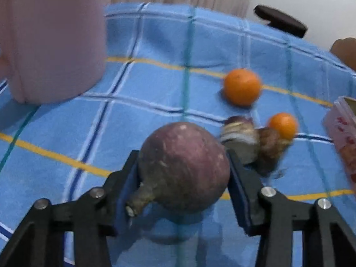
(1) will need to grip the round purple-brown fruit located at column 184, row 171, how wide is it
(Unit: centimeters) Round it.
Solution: roughly 5 centimeters
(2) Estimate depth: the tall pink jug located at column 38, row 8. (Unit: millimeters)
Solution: roughly 114 millimeters
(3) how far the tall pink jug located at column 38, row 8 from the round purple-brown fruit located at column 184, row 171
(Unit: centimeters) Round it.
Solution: roughly 16 centimeters
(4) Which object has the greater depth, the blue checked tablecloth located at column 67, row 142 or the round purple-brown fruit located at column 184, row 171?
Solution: the blue checked tablecloth
